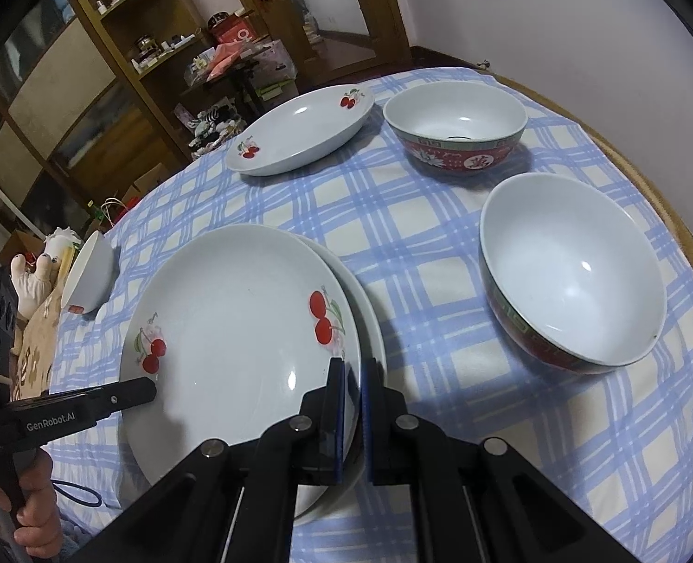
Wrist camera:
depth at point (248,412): 15.0 cm
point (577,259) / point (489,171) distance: 10.1 cm
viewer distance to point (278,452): 6.3 cm
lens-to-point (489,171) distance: 19.6 cm
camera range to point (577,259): 13.2 cm
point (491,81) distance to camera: 30.8 cm
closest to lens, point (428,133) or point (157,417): Point (157,417)
